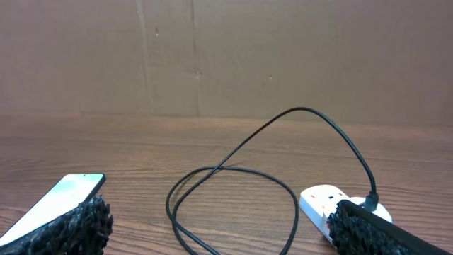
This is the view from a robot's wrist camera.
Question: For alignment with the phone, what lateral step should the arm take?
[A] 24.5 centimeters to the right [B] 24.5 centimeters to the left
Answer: B

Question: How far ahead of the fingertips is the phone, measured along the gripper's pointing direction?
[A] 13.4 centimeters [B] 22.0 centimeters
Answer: B

